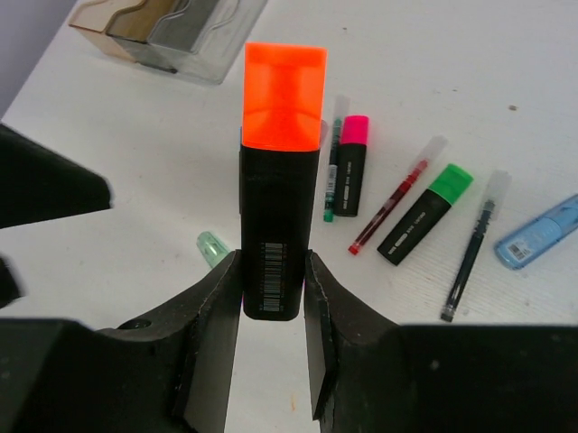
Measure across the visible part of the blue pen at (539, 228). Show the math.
Actual span ≈ 2.5 cm
Opposite edges: (533, 219), (551, 246)
Span in the image = √((551 − 533)² + (246 − 219)²) = 32 px
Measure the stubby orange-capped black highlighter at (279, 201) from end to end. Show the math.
Actual span ≈ 10.3 cm
Opposite edges: (274, 320), (286, 45)
Span in the image = √((286 − 274)² + (320 − 45)²) = 275 px
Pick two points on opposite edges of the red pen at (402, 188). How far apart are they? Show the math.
Actual span ≈ 14.4 cm
Opposite edges: (352, 253), (442, 137)
Span in the image = √((442 − 352)² + (253 − 137)²) = 147 px
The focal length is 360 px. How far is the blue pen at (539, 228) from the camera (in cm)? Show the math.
Distance = focal length × actual span / span in the image = 360 × 2.5 / 32 = 28.1 cm
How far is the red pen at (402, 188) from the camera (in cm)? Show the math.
Distance = focal length × actual span / span in the image = 360 × 14.4 / 147 = 35.3 cm
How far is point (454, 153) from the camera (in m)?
0.34
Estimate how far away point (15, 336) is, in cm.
3.3
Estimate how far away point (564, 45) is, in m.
0.33
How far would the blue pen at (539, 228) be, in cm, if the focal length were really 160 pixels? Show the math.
Distance = focal length × actual span / span in the image = 160 × 2.5 / 32 = 12.5 cm
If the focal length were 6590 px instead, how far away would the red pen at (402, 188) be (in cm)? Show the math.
Distance = focal length × actual span / span in the image = 6590 × 14.4 / 147 = 645.6 cm
